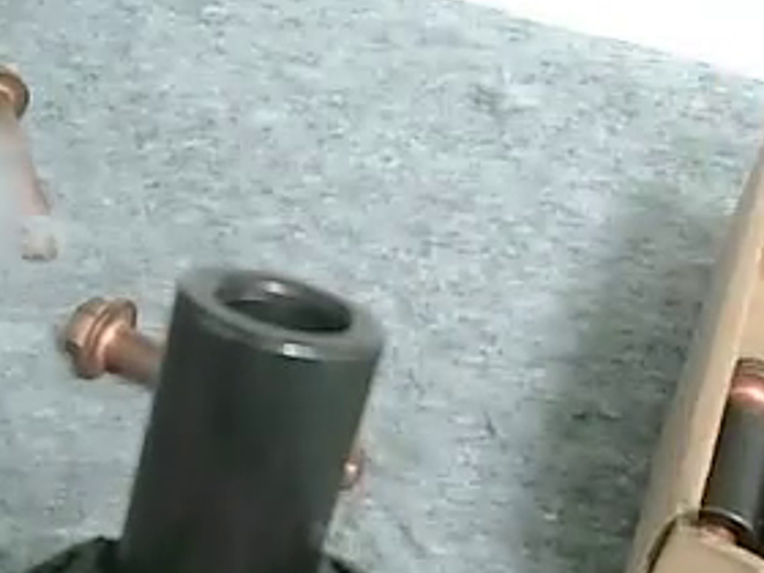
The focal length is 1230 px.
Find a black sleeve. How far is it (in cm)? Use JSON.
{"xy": [241, 462], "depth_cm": 10.4}
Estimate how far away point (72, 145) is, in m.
0.35
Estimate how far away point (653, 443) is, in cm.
28.9
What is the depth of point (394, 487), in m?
0.27
